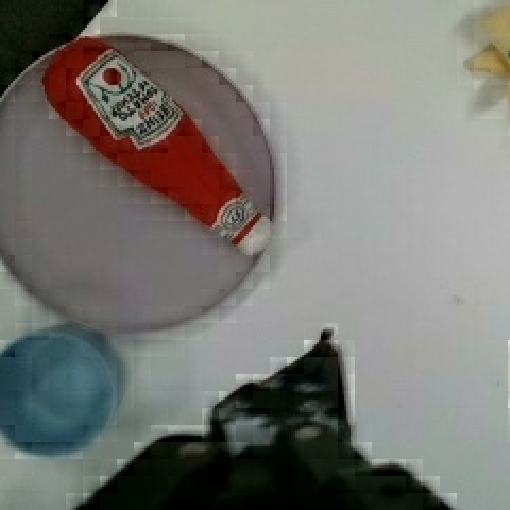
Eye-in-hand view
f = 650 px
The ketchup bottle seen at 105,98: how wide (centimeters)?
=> approximately 6.6 centimeters
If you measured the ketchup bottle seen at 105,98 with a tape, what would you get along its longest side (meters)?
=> approximately 0.228 meters
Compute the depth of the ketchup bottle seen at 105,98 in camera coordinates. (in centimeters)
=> approximately 52.5 centimeters
